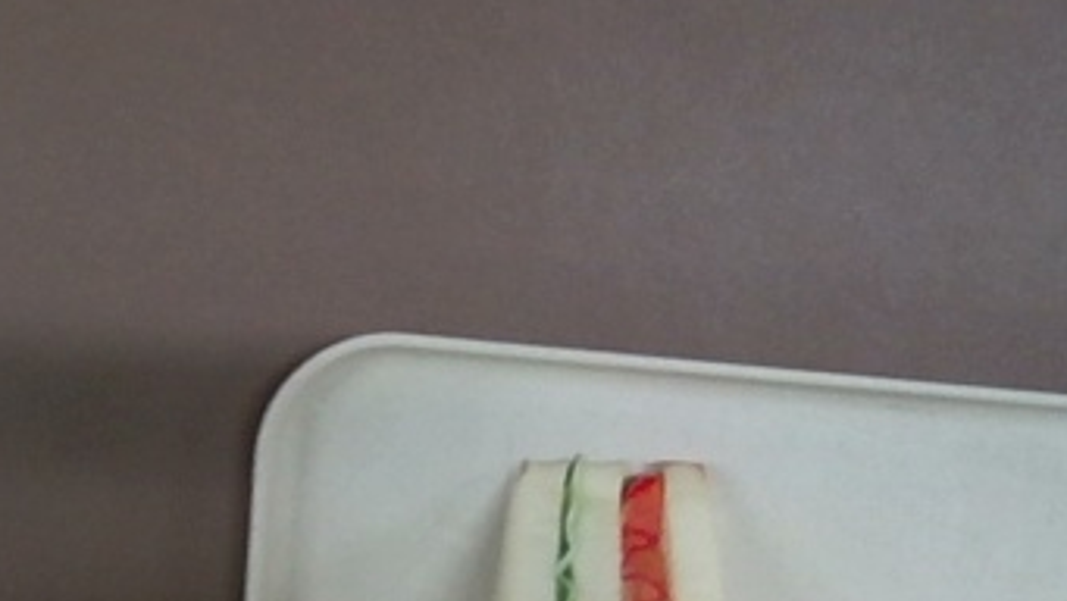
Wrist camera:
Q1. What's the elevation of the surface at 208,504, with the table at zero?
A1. 0.0 inches

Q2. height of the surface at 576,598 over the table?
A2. 1.0 inches

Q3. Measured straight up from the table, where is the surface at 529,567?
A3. 0.7 inches

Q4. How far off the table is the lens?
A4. 12.5 inches

